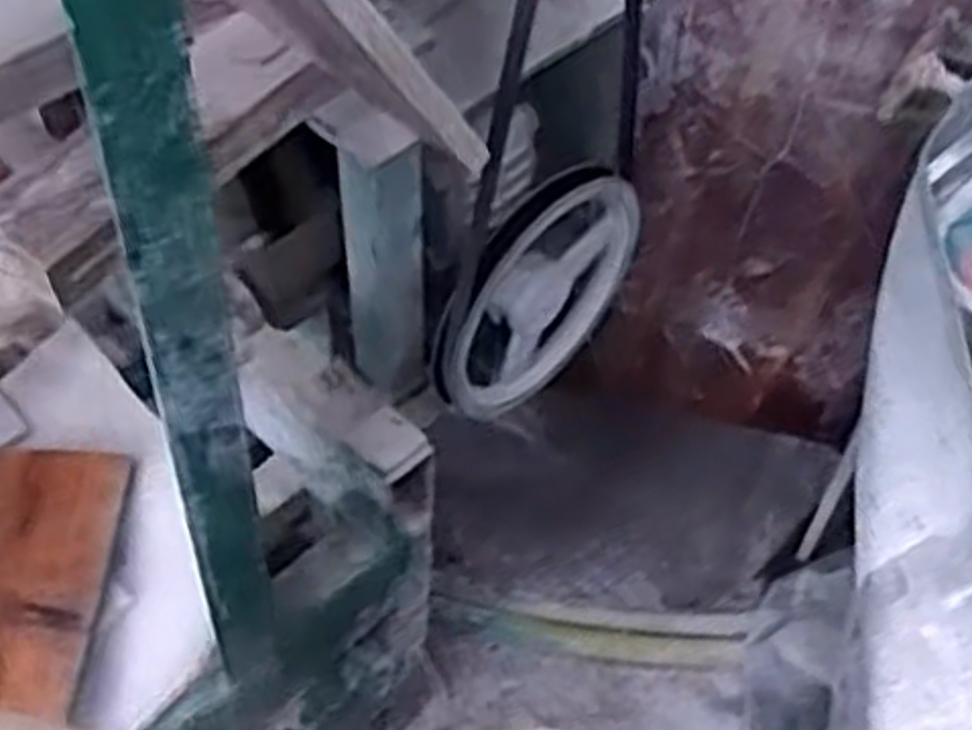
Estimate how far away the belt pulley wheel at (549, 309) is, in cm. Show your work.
Edge pixels: (613, 172), (463, 415)
Physical size ≈ 22.2 cm
Size in pixels = sqrt((613 - 463)^2 + (415 - 172)^2) = 286 px
Focal length ≈ 1240 px
Distance = focal length * physical size / size in pixels = 1240 * 22.2 / 286 = 96.3 cm
